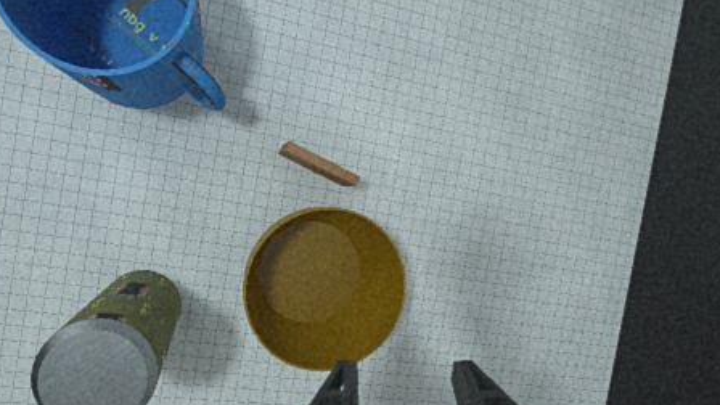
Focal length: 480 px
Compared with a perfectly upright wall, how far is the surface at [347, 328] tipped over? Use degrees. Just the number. 16
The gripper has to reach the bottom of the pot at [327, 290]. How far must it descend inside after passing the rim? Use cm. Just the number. 6.2
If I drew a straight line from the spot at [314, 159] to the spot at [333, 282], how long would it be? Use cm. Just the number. 10.2
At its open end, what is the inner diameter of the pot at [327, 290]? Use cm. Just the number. 10.3
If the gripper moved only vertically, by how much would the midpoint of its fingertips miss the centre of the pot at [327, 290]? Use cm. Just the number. 0.9
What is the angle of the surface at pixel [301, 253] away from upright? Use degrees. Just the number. 90
